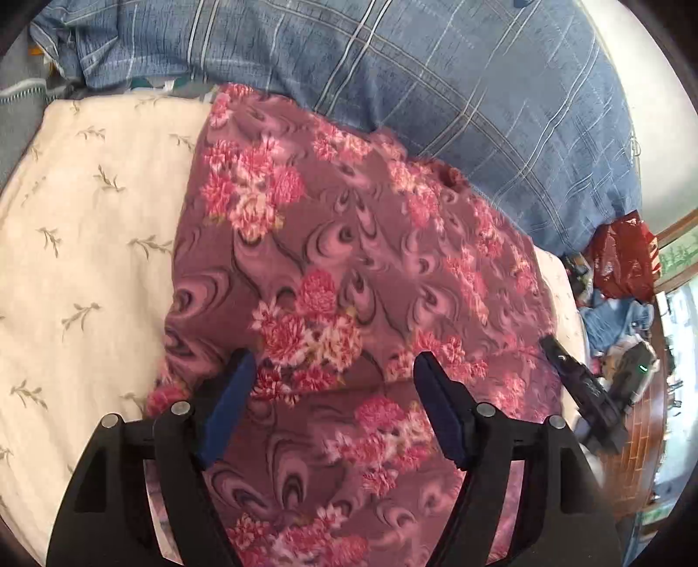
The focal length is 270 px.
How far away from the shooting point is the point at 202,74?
173 mm

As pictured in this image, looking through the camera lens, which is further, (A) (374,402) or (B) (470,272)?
(B) (470,272)

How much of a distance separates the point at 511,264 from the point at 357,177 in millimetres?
209

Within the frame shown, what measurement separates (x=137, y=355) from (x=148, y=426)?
43 mm

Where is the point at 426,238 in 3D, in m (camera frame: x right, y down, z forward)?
(0.069, -0.037, 0.197)

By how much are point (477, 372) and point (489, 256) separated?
0.411 feet

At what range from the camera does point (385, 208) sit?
185 mm

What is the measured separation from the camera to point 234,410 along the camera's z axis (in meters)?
0.08

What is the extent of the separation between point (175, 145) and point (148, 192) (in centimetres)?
4.3

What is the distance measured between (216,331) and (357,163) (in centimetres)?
15.6

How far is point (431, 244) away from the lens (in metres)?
0.20

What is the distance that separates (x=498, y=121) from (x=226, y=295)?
14.15 inches

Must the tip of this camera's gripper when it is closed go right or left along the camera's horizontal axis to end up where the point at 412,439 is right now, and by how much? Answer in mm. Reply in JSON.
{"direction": "right", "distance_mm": 42}

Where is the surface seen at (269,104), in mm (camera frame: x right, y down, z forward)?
(-53, -144, 172)

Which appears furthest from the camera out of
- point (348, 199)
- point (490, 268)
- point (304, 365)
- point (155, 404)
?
point (490, 268)

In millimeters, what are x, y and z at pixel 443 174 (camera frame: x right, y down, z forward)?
(123, -130, 275)

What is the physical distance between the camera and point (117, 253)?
0.10 meters

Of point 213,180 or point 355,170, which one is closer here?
point 213,180

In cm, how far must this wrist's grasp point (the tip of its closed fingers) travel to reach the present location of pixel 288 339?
2.7

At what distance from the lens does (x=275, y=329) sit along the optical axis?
0.12 metres

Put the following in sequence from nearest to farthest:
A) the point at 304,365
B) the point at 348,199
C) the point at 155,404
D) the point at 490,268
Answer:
1. the point at 155,404
2. the point at 304,365
3. the point at 348,199
4. the point at 490,268

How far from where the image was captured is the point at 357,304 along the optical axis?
146 millimetres

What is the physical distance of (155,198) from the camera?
0.395ft

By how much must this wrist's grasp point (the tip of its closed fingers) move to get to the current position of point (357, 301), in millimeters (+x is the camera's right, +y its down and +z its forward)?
(11, -27, 16)

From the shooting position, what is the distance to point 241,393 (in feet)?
0.29

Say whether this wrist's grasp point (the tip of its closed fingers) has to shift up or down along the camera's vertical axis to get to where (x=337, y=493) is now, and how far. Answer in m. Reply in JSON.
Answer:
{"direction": "down", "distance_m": 0.062}

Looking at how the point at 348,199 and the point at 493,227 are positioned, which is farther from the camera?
the point at 493,227
